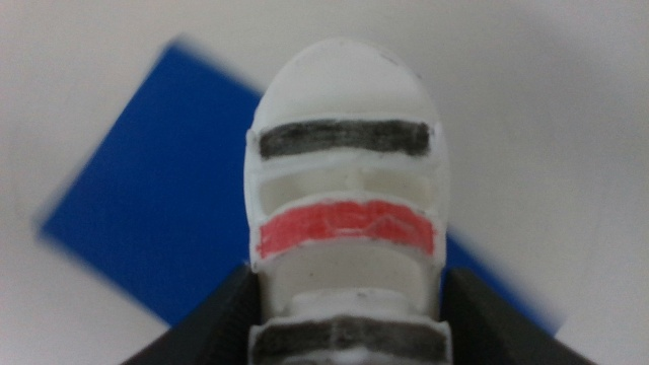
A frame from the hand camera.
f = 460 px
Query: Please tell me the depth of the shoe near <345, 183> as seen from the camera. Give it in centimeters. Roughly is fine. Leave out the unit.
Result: 10
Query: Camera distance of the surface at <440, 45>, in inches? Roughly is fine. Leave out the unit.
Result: 8
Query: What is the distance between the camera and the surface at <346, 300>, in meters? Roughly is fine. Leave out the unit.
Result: 0.09
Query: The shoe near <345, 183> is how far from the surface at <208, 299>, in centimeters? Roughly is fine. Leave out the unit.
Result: 4
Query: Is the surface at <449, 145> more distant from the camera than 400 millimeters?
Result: No
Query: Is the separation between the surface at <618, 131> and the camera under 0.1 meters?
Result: No
